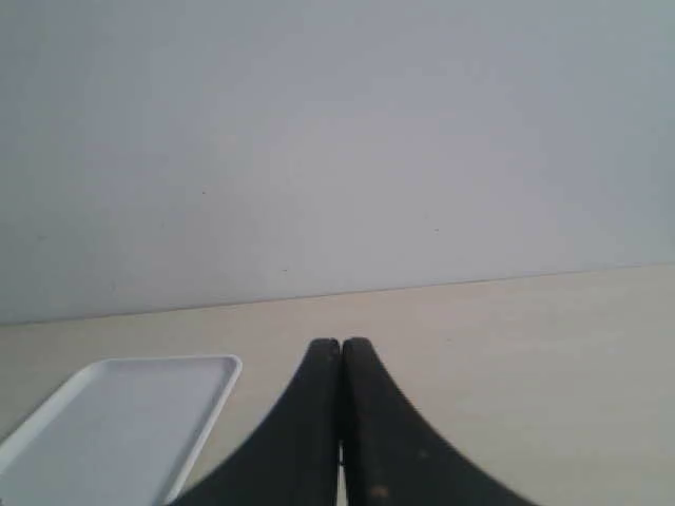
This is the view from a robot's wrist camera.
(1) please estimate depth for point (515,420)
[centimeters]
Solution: Depth: 46.0 centimeters.
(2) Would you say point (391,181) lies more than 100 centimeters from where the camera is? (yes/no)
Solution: No.
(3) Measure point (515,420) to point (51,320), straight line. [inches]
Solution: It's about 25.2 inches.
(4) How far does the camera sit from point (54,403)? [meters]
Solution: Roughly 0.546 meters from the viewpoint.
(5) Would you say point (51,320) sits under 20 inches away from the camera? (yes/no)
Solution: No.
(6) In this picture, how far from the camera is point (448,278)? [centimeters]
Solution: 73.3 centimeters.
